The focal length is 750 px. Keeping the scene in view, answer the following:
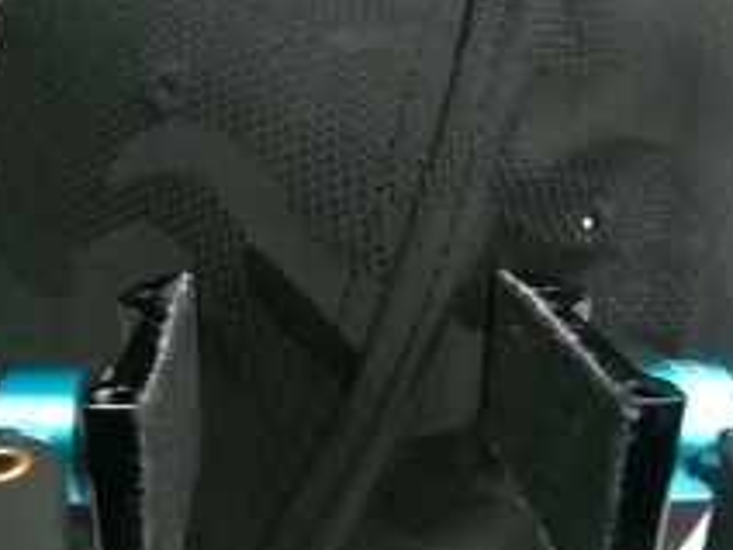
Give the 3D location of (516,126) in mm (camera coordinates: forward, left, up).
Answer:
(110, -21, 21)

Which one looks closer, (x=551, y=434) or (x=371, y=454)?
(x=551, y=434)

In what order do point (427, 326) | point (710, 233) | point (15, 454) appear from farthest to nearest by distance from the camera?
point (710, 233) → point (427, 326) → point (15, 454)

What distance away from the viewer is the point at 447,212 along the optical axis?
10.8cm

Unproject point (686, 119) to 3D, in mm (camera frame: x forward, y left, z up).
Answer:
(123, -48, 24)

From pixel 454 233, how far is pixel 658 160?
0.036 m

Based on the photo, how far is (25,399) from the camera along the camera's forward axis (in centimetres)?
7.3

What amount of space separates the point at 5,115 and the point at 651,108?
0.349 ft

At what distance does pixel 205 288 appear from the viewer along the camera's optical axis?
0.115 m

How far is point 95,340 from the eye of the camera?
121mm

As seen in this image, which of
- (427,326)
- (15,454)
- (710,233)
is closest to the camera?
(15,454)

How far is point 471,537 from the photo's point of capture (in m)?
0.131

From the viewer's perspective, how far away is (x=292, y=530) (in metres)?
0.123

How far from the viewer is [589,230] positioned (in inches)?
4.61

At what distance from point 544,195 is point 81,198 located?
7.3 cm

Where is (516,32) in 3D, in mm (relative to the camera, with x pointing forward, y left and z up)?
(109, -21, 34)

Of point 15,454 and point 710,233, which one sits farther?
point 710,233

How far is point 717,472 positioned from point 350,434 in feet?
0.180

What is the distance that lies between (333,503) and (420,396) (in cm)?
2.4

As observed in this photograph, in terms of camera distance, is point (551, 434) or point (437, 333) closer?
point (551, 434)

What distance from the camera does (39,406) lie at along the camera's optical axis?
2.85 inches

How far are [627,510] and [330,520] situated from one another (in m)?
0.060

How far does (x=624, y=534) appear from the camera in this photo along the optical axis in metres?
0.074
